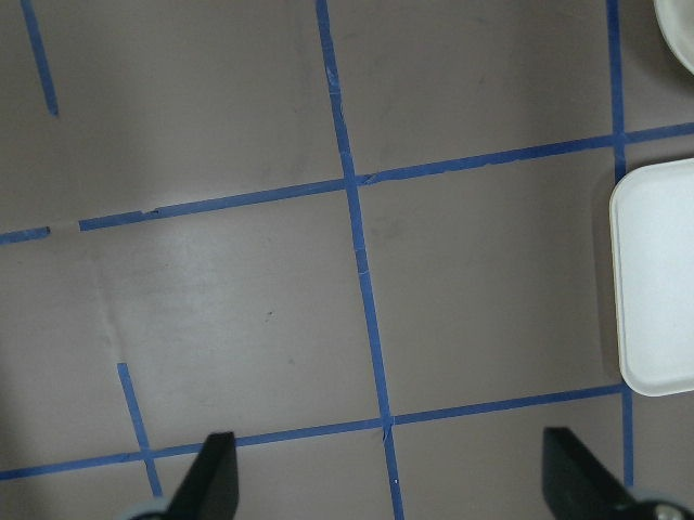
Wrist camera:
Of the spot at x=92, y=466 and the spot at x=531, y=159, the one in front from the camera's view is the spot at x=531, y=159.
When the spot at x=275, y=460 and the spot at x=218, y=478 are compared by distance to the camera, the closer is the spot at x=218, y=478.
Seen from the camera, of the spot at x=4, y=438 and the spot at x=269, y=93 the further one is the spot at x=4, y=438.
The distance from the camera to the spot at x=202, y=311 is 47.4 cm.
